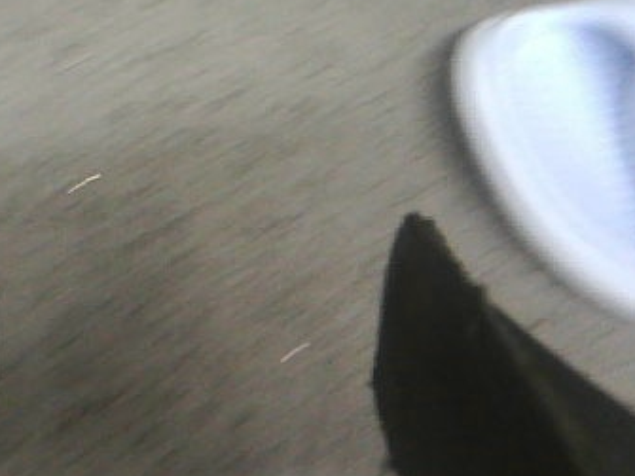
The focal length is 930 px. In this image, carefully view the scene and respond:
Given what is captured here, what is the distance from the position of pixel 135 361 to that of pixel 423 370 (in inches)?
5.94

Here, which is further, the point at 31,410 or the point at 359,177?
the point at 359,177

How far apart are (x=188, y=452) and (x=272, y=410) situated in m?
0.02

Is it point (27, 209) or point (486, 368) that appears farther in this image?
point (27, 209)

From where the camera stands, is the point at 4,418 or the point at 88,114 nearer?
the point at 4,418

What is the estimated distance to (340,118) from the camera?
27.9 centimetres

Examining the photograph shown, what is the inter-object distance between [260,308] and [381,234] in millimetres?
42

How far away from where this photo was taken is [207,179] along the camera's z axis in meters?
0.27

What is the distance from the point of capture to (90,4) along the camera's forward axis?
0.877 ft

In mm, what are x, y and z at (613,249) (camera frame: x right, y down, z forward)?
(77, 2, 260)

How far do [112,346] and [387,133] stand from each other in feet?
0.33

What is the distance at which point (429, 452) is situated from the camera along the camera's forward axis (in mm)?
110

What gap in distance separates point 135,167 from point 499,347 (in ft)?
0.59

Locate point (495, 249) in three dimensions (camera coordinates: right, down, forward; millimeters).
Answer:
(51, 3, 282)

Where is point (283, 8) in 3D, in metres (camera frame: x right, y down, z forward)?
(-0.010, -0.071, 0.282)

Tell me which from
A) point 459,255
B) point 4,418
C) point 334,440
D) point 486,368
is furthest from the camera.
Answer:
point 459,255

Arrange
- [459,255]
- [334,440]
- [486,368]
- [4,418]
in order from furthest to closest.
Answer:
1. [459,255]
2. [334,440]
3. [4,418]
4. [486,368]

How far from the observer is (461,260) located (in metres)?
0.28

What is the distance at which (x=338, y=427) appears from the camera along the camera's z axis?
260 millimetres

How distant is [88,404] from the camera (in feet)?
0.80

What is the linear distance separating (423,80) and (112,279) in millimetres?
113

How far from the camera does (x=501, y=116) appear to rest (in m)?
0.26

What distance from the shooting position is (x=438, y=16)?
0.29 m
